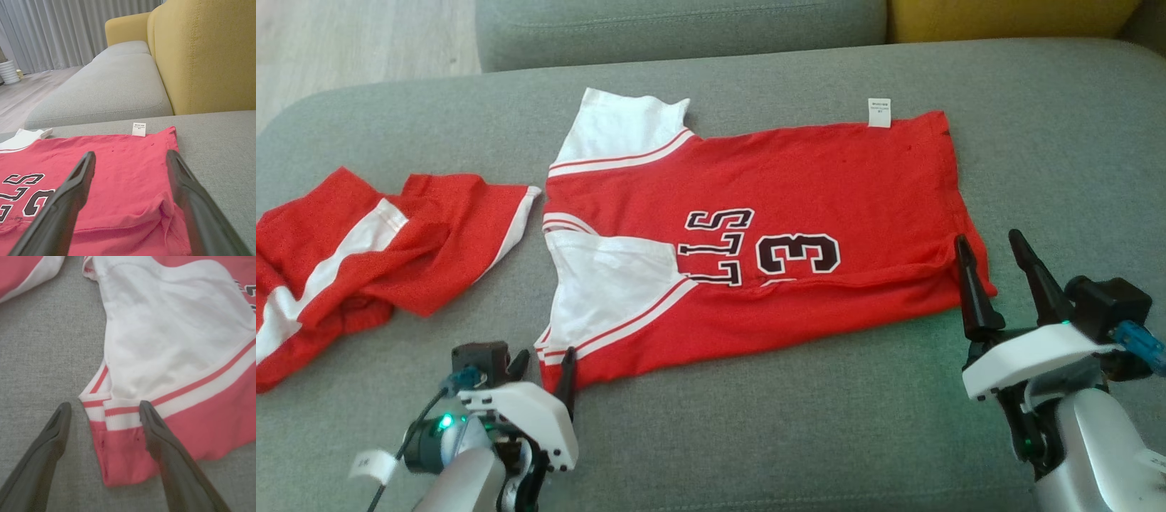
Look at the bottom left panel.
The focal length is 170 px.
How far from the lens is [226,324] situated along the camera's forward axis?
137 mm

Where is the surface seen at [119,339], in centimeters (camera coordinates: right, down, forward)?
(-0.6, -2.9, 11.6)

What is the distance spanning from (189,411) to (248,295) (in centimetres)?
15.7

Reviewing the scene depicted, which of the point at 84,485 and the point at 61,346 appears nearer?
the point at 84,485

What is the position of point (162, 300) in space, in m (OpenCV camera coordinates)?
(0.024, -0.059, 0.128)

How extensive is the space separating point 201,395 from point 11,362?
11.9cm

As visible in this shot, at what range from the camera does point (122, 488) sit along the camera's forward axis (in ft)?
0.292

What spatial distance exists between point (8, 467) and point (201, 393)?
0.116 m

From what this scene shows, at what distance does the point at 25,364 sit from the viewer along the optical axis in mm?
103

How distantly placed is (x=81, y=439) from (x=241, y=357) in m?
0.122

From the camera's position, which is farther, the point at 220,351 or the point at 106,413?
the point at 220,351

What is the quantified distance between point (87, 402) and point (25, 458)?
0.046 metres

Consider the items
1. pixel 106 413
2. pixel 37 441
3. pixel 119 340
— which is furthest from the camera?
pixel 119 340

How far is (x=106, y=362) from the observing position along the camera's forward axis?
11.1cm

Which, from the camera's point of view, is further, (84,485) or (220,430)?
(220,430)

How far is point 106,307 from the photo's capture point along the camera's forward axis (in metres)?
0.130

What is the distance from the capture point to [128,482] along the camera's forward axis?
8.6 cm

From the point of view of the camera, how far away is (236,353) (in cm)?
13.3

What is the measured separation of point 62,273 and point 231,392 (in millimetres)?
164

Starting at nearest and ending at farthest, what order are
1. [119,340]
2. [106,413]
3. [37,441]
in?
[37,441] < [106,413] < [119,340]

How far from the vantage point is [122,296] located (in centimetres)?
12.7

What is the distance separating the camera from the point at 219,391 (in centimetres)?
11.5

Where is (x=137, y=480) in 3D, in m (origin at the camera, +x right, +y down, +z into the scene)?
(0.005, 0.049, 0.087)
